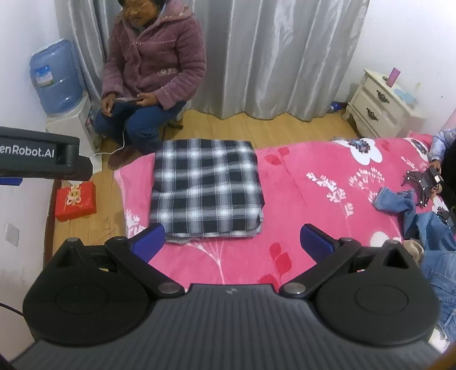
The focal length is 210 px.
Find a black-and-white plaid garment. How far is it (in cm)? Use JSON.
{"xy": [207, 189], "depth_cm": 47.0}
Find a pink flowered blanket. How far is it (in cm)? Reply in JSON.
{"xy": [311, 199], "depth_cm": 58.4}
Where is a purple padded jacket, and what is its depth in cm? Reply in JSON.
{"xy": [155, 57], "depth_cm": 75.0}
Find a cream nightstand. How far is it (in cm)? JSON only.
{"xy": [382, 105], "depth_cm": 123.2}
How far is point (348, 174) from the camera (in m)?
0.661
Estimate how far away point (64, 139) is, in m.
0.072
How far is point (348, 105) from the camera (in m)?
1.576
